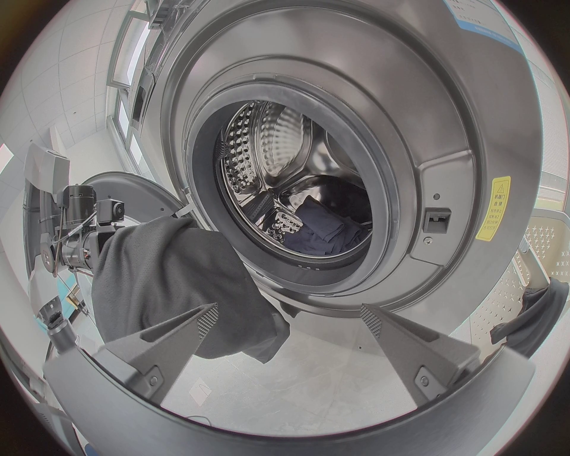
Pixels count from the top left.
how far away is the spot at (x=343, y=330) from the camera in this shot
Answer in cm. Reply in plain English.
29.4 cm or so.
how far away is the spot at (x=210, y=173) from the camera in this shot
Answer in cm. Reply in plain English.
26.0 cm or so.
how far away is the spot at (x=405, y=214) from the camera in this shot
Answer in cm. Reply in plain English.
10.7 cm or so.
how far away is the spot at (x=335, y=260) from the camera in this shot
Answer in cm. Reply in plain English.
27.4 cm or so.
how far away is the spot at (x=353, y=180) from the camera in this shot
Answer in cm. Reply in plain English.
37.4 cm or so.
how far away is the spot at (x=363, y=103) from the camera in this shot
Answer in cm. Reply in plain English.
7.9 cm or so.
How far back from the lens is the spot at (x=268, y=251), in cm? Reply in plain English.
About 35.5 cm from the camera.
